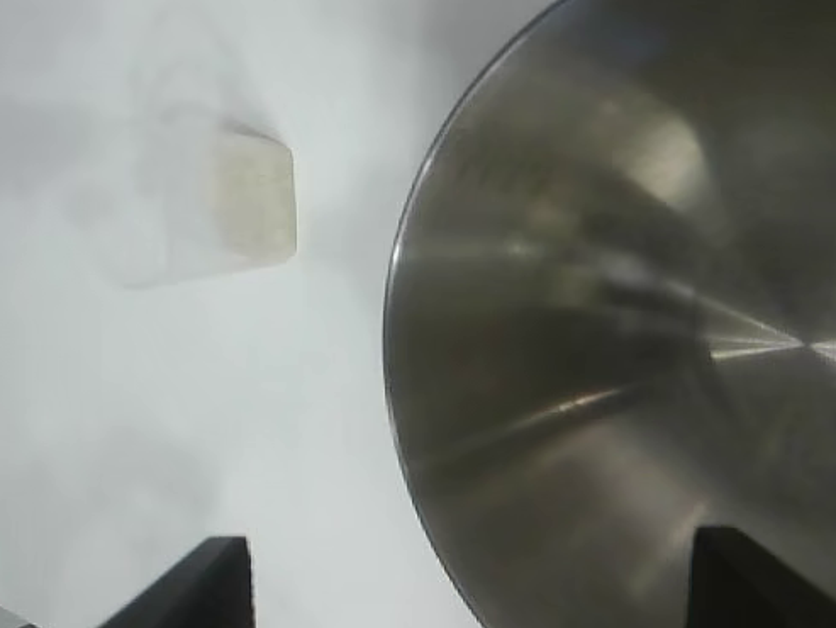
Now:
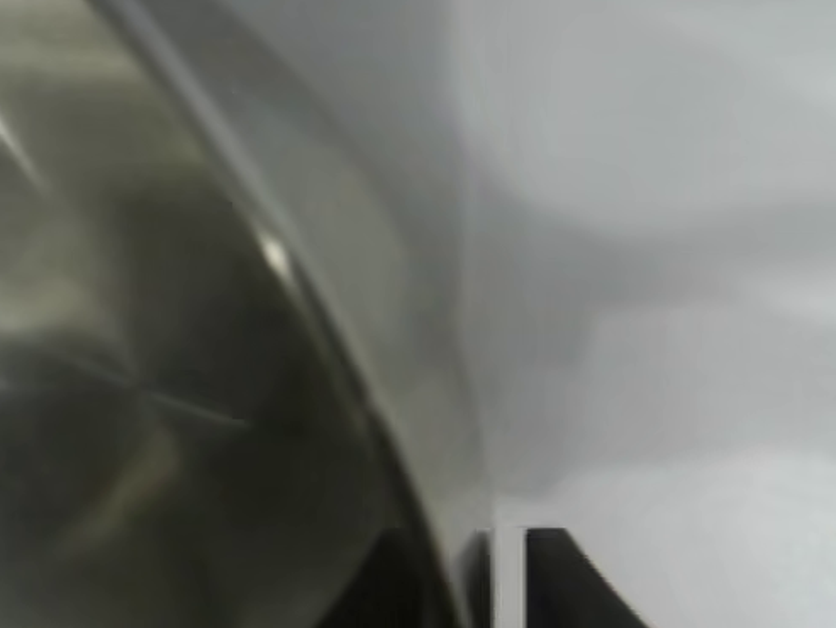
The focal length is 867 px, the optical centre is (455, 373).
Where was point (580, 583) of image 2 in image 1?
on the gripper
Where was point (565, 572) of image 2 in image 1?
on the gripper
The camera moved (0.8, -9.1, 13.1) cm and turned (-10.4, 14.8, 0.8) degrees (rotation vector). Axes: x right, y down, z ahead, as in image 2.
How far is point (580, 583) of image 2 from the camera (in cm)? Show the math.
Same point in image 1: it moves with the camera, so can't triangulate
Depth: about 10.0 cm
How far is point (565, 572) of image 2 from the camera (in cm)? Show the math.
Same point in image 1: it moves with the camera, so can't triangulate
Depth: about 10.3 cm
